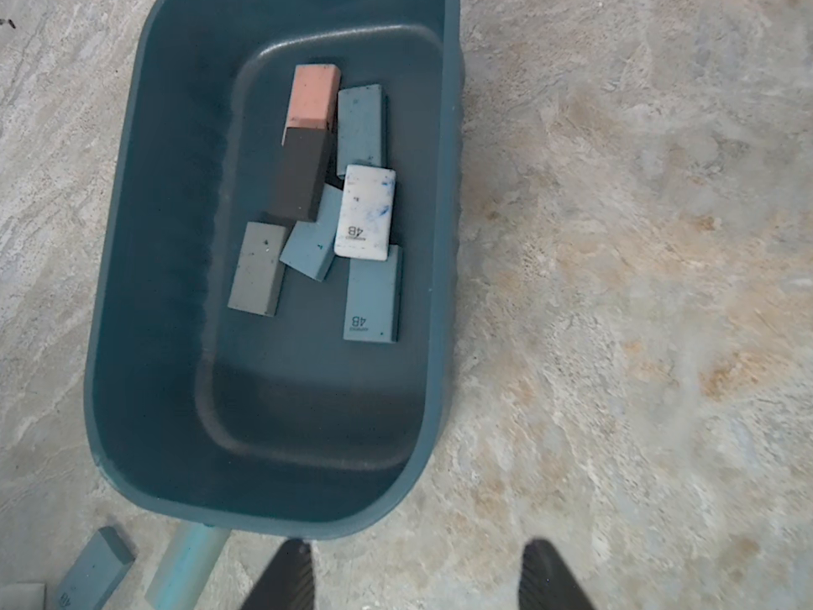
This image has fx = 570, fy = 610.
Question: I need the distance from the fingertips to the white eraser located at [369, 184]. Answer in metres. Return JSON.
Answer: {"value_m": 0.203}

